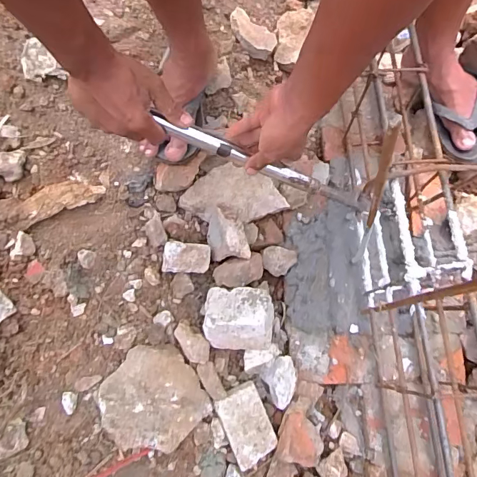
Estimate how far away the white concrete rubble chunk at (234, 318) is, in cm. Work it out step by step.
Edge pixels: (203, 318), (274, 318)
Physical span ≈ 11.1 cm
Span in pixels = 274 - 203 = 71 px
Focal length ≈ 410 px
Depth = focal length × physical span / span in pixels = 410 × 11.1 / 71 = 64.1 cm
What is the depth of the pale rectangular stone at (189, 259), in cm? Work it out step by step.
Edge pixels: (162, 256), (211, 256)
Physical span ≈ 7.8 cm
Span in pixels = 211 - 162 = 49 px
Depth = focal length × physical span / span in pixels = 410 × 7.8 / 49 = 65.3 cm
